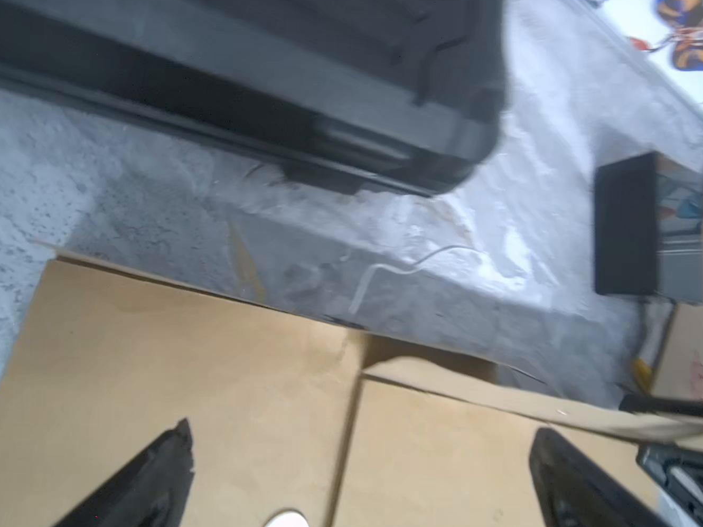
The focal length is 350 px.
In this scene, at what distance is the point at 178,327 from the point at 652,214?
32.1cm

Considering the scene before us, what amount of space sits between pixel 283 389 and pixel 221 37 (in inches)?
5.41

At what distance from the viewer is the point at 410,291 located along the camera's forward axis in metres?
0.208

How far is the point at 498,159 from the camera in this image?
24.3 cm

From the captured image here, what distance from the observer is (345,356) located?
0.188m

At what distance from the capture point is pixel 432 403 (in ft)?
0.678

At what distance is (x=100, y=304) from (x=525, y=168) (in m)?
0.265

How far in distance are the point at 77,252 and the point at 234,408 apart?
0.088 metres

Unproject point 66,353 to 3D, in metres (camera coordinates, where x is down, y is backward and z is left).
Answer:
(0.032, -0.140, 0.109)

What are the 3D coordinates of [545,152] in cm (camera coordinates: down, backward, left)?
(-8.0, -26.5, -14.9)

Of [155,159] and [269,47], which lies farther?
[155,159]

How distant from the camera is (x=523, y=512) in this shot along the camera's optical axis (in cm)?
23.5

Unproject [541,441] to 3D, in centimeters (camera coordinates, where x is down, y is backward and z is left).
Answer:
(4.3, -9.2, -4.9)

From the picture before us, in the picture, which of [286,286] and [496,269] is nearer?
[286,286]

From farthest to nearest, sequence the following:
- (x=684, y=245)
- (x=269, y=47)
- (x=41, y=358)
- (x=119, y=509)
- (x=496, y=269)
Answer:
1. (x=684, y=245)
2. (x=496, y=269)
3. (x=41, y=358)
4. (x=269, y=47)
5. (x=119, y=509)

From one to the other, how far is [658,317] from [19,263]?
436mm

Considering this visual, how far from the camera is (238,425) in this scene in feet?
0.539

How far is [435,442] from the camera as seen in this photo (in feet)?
0.679

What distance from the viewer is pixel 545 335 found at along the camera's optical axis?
0.254 metres

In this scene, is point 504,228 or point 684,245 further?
point 684,245

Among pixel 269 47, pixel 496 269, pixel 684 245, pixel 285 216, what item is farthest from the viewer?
pixel 684 245

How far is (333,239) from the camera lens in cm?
18.9
